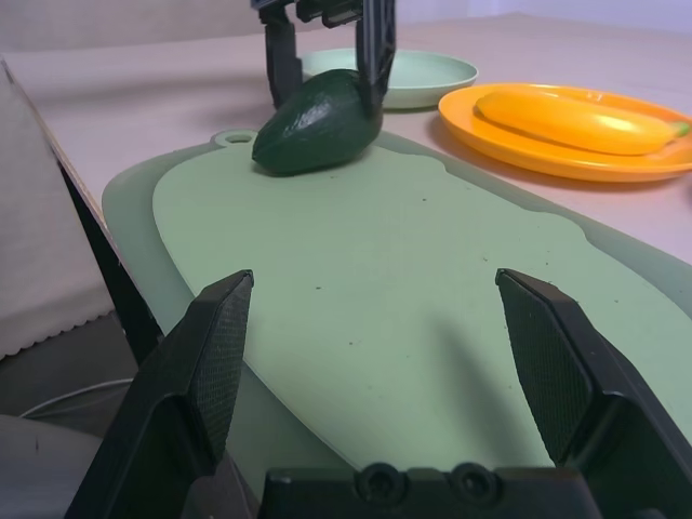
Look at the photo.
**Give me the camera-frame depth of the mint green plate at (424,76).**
Approx. 46.4 centimeters.

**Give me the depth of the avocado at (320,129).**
Approx. 26.4 centimeters.

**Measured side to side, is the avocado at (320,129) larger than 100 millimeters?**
No.

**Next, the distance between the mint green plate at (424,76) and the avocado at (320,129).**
Approx. 25.5 centimeters.

